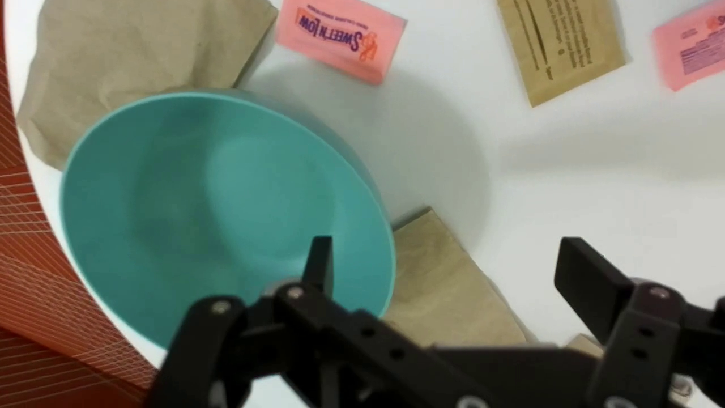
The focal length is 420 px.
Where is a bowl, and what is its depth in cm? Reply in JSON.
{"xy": [210, 176], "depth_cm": 25.4}
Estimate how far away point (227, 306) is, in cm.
10.6
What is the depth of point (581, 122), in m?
0.227
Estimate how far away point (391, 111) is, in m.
0.234
